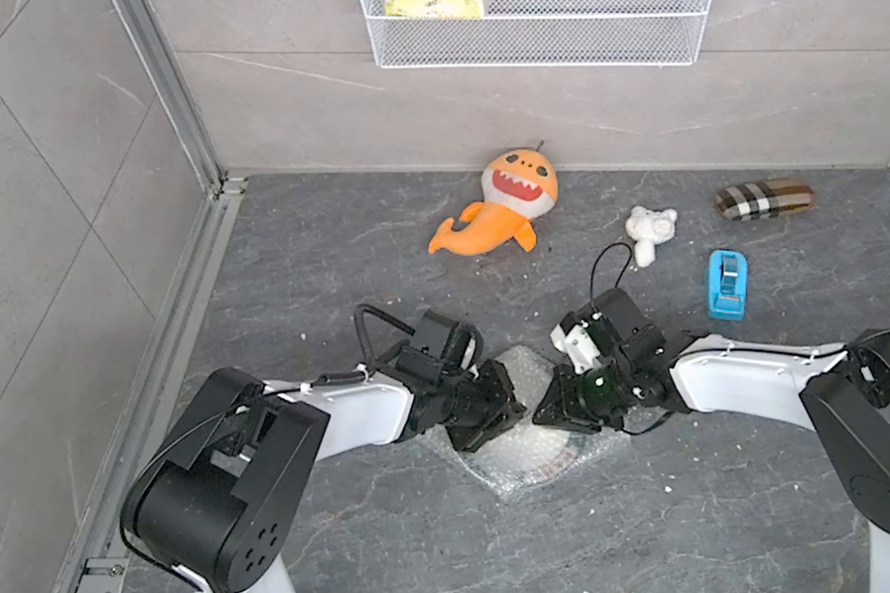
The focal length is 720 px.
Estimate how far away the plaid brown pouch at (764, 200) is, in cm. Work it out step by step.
Edges: (712, 200), (816, 200)
Real size ≈ 16.8 cm
Size in the image = 816 - 712 = 104 px
Depth = focal length * real size / size in the image = 720 * 16.8 / 104 = 116.3 cm
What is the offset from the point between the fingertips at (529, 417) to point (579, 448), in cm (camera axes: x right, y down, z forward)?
6.1, 3.2, -2.5
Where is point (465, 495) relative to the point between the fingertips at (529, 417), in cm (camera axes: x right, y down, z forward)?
-7.9, 8.4, -4.1
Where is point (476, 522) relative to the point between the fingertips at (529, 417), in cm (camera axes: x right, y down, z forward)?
-6.5, 10.9, -6.4
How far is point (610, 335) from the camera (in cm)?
79.3
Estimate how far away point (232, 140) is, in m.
1.219
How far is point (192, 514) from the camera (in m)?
0.474
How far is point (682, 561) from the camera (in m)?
0.835
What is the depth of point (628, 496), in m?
0.884
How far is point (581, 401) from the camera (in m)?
0.841
